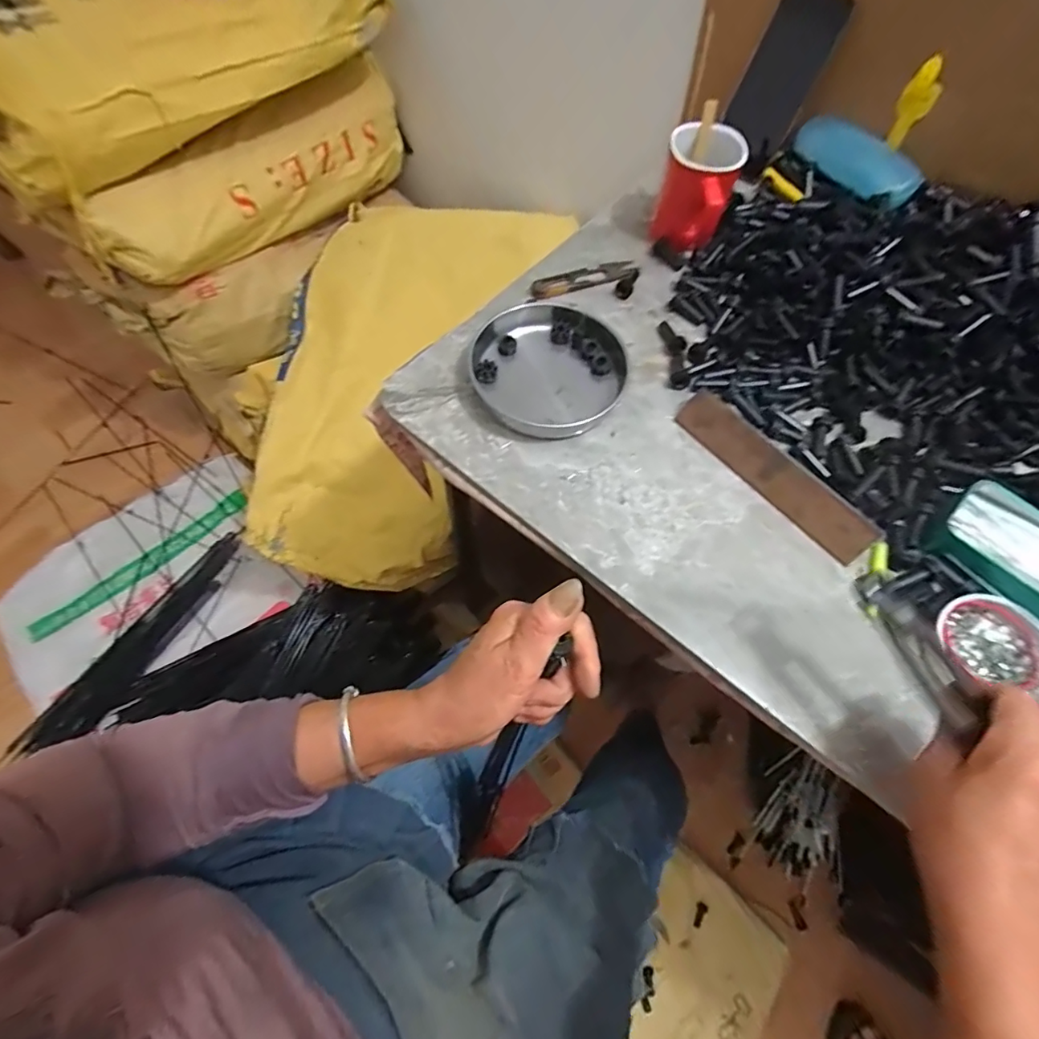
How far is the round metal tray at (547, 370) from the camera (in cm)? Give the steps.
Edge pixels: (467, 368), (627, 368)
Actual size ≈ 14.7 cm
Size in the image = 627 - 467 = 160 px
Focal length ≈ 520 px
Depth = focal length · actual size / size in the image = 520 · 14.7 / 160 = 47.8 cm
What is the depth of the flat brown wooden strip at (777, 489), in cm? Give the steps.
Edge pixels: (687, 400), (866, 552)
Actual size ≈ 19.2 cm
Size in the image = √((866 - 687)² + (552 - 400)²) = 235 px
Depth = focal length · actual size / size in the image = 520 · 19.2 / 235 = 42.5 cm
